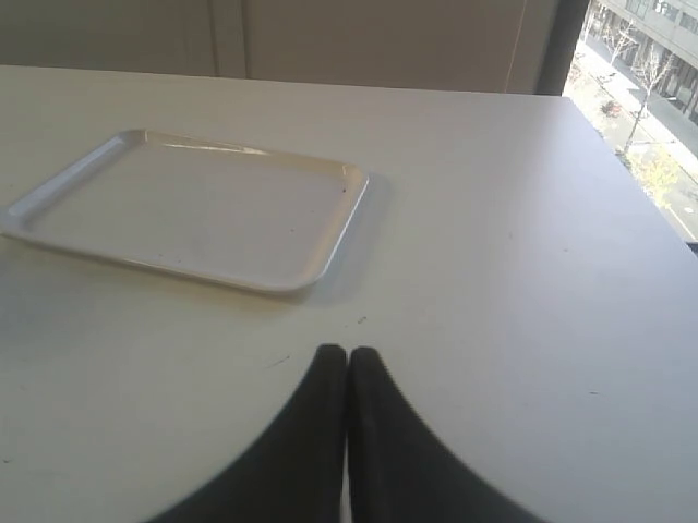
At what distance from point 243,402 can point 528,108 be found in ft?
1.67

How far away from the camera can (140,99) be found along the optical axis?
628 mm

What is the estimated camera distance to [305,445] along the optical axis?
0.08 metres

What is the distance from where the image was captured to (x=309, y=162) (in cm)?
50.9

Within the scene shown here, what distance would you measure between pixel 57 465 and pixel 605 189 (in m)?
0.47

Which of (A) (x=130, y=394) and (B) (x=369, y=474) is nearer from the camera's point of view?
(B) (x=369, y=474)

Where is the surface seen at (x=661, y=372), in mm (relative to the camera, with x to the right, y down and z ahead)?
(185, 79, 320)

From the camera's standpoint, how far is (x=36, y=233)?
0.41m

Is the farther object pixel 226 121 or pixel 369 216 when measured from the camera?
pixel 226 121

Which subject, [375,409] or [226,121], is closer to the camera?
[375,409]

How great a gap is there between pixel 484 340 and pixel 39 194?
0.37m

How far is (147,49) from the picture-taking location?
3.520 ft

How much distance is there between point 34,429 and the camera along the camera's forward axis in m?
0.27

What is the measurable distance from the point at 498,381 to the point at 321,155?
29.8cm

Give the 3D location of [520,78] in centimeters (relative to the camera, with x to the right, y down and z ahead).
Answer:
(32.6, -30.1, 101.9)

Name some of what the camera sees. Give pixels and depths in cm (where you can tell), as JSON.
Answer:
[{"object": "tray", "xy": [197, 208], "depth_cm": 44.6}, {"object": "street", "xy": [623, 81]}]

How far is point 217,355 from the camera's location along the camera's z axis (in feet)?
1.04

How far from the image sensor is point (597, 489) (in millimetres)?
258
